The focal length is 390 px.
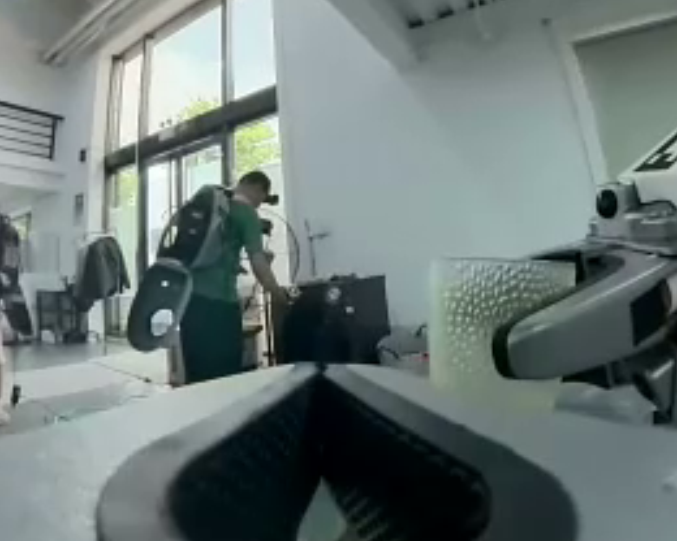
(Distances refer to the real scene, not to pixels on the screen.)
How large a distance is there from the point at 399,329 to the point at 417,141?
135.8 cm

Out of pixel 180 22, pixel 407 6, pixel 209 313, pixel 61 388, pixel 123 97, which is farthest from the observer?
pixel 123 97

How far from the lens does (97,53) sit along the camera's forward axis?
15.917 ft

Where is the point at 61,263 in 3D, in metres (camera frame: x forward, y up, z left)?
(5.342, -0.071, 4.280)

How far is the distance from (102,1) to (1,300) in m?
4.58

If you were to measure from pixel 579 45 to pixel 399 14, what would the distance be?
1289 mm

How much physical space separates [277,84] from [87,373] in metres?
3.35

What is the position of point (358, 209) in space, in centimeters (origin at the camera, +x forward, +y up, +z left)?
(308.5, 47.9, -15.8)

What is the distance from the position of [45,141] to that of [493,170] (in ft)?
21.87

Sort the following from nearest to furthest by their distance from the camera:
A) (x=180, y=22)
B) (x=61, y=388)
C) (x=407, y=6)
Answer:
(x=407, y=6) < (x=61, y=388) < (x=180, y=22)

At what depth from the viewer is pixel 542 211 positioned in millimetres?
2440

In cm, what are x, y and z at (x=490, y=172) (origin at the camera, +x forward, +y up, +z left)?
(256.2, 63.9, -105.6)

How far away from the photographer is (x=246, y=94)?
3.95 meters

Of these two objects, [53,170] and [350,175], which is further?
[53,170]

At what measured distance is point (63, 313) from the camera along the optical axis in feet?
16.29

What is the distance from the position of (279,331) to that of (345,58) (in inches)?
89.03

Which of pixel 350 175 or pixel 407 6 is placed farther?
pixel 350 175

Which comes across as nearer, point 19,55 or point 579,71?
point 579,71

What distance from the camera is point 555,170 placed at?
236.4cm

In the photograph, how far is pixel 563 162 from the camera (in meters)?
2.33

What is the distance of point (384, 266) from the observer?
9.907 feet

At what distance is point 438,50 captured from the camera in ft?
8.49

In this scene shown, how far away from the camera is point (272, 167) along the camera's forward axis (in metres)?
3.77
